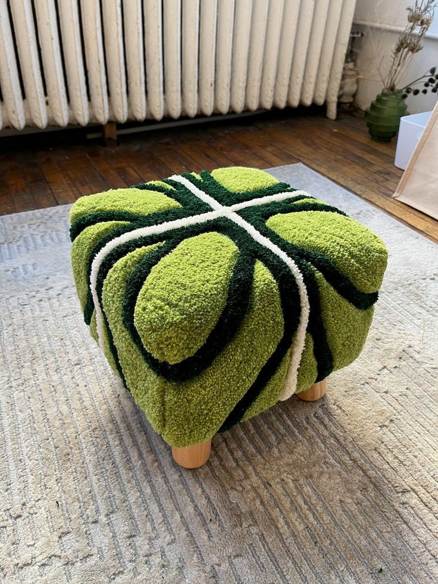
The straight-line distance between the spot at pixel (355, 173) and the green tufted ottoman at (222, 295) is 3.7ft.
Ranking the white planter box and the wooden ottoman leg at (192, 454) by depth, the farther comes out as the white planter box.
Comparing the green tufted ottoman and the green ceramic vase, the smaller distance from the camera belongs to the green tufted ottoman.
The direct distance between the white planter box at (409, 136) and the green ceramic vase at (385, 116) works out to 0.8ft.
